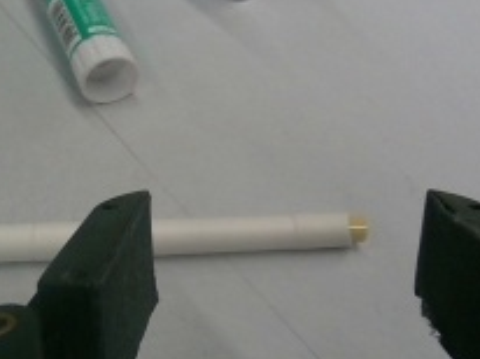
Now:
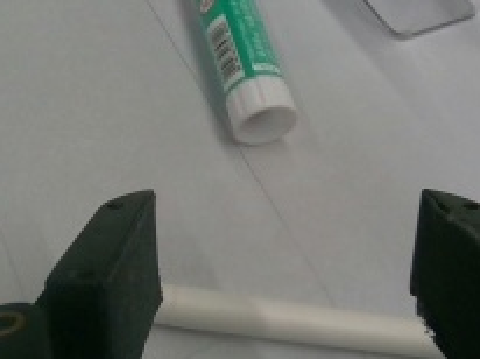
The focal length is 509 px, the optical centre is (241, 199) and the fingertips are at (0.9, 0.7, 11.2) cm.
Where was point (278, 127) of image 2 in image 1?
[125, 83]
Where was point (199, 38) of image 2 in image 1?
[45, 22]
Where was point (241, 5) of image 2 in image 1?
out of view
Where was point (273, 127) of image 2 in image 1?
[121, 84]
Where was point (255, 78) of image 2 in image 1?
[90, 38]
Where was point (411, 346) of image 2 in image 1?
[269, 240]
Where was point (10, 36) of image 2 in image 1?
out of view
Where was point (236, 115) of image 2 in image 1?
[79, 74]
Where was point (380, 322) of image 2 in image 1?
[239, 225]
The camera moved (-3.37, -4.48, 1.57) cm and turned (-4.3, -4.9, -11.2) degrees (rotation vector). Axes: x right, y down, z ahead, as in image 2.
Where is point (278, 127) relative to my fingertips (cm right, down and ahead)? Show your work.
Same point in image 1: (125, 83)
Lens distortion: small
Without the rotation = (125, 83) rotated by (4.3, 4.9, 11.2) degrees = (196, 28)
Parallax in y = 28 - 127 = -99 px
Pixels from centre = 28 - 199 = -171 px
Depth = (focal length * move down - pixels from centre * move ahead) / parallax = (509 * (-4.48) - (-171) * 1.57) / (-99) = (-2280.32 - (-268.47)) / (-99) = -2011.85 / (-99) = 20.3 cm
Right of the camera = (x - centre x) * depth / focal length = (278 - 241) * 20.3 / 509 = 1.5 cm
Down from the camera = (y - centre y) * depth / focal length = (127 - 199) * 20.3 / 509 = -2.9 cm
Offset = (right, down, depth) - fingertips = (1.5, -2.9, 20.3) - (0.9, 0.7, 11.2) = (0.6, -3.6, 9.1) cm
If I closed now, would that point be between the fingertips? no
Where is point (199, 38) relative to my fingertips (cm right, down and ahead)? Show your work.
Same point in image 1: (45, 22)
Lens distortion: small
Without the rotation = (45, 22) rotated by (4.3, 4.9, 11.2) degrees = (129, -48)
Parallax in y = -48 - 38 = -86 px
Pixels from centre = -48 - 199 = -247 px
Depth = (focal length * move down - pixels from centre * move ahead) / parallax = (509 * (-4.48) - (-247) * 1.57) / (-86) = (-2280.32 - (-387.79)) / (-86) = -1892.53 / (-86) = 22.0 cm
Right of the camera = (x - centre x) * depth / focal length = (199 - 241) * 22.0 / 509 = -1.8 cm
Down from the camera = (y - centre y) * depth / focal length = (38 - 199) * 22.0 / 509 = -7.0 cm
Offset = (right, down, depth) - fingertips = (-1.8, -7.0, 22.0) - (0.9, 0.7, 11.2) = (-2.7, -7.7, 10.8) cm
If I closed now, would that point be between the fingertips? no
